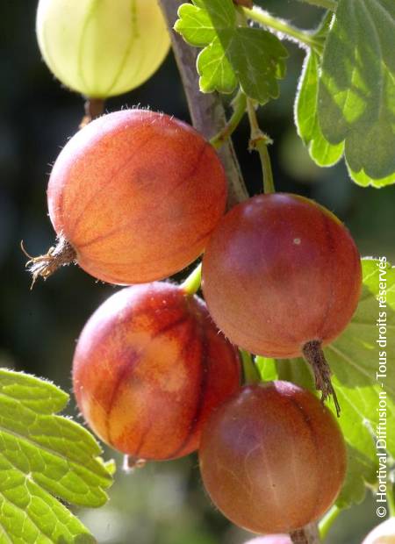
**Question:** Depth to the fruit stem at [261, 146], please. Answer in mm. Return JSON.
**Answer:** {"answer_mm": 200}

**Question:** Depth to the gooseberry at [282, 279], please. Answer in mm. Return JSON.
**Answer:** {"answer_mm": 181}

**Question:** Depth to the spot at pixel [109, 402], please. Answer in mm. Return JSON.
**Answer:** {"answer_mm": 199}

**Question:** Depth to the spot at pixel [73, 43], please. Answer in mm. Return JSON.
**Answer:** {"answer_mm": 226}

